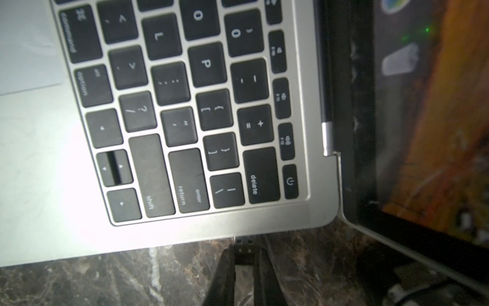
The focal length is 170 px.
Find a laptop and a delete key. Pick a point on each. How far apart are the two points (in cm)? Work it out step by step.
Laptop: at (39, 158), depth ≈ 8.2 cm
Delete key: at (260, 174), depth ≈ 8.0 cm
Difference in the image plane ≈ 10.6 cm
Depth difference = 8.2 - 8.0 = 0.2 cm
Distance = sqrt(difference in the image plane^2 + depth difference^2) = sqrt(10.6^2 + 0.2^2) = 10.6 cm
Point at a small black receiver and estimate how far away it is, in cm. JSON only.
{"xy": [243, 246], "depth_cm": 9.3}
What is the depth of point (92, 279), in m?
0.109
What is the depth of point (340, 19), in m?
0.072
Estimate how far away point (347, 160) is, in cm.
8.3
